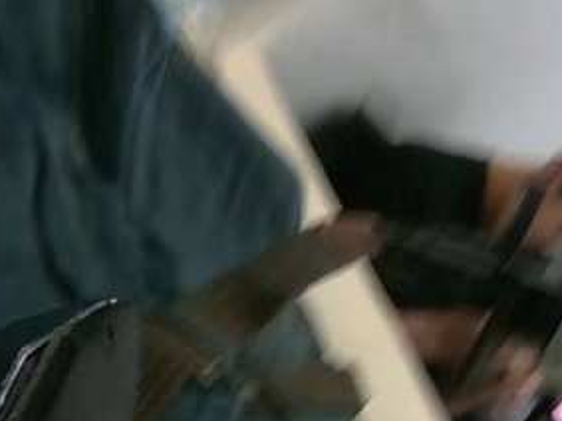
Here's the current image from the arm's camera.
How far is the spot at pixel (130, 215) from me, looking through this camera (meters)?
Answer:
~0.392 meters
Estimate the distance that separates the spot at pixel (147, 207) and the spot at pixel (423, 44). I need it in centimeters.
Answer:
~58.2 centimeters
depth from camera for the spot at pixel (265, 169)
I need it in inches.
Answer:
~19.3 inches
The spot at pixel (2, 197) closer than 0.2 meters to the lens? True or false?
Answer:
False
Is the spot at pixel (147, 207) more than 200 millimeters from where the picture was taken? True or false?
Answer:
True
